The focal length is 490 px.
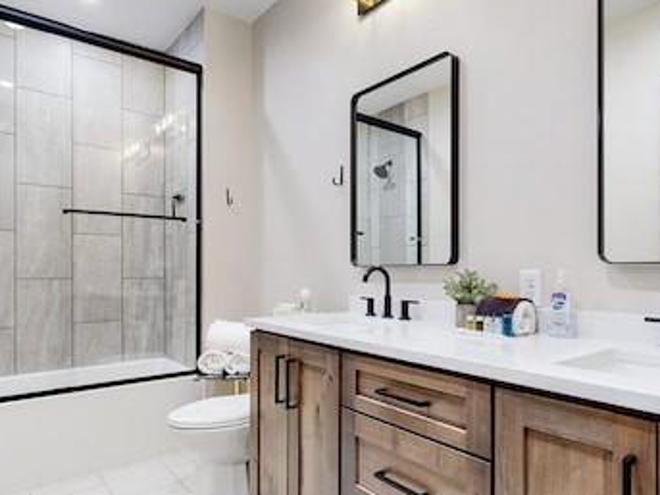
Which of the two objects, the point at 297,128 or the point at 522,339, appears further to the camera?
the point at 297,128

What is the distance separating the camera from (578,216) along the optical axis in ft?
4.64

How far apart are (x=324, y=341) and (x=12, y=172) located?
2.72m

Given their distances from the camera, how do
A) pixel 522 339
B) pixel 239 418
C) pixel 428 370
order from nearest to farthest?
pixel 428 370 < pixel 522 339 < pixel 239 418

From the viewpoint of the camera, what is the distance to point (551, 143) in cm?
149

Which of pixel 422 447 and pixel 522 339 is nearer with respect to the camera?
pixel 422 447

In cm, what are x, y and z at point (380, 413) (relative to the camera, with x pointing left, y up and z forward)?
(-14, -43, 125)

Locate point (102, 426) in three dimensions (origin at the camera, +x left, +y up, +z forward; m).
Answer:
(1.15, -0.93, 2.56)

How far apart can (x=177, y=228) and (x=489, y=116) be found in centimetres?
223

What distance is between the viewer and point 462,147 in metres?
1.77

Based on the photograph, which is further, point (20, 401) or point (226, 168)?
point (226, 168)

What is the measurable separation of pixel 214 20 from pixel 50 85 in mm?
1134

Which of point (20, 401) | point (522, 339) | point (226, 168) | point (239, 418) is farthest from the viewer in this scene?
point (226, 168)

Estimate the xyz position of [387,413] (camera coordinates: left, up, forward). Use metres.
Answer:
(-0.15, -0.43, 1.22)

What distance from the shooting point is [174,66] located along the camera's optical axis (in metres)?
3.02

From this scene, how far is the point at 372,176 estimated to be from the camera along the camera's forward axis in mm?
2200

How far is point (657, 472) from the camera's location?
2.35 ft

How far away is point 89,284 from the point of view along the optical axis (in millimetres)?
3372

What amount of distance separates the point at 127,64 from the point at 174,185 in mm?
777

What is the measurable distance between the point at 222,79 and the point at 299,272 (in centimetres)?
130

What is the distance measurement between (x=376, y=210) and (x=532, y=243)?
0.79 m

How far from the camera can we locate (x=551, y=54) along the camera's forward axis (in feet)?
4.94

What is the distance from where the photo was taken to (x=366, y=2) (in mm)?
2203
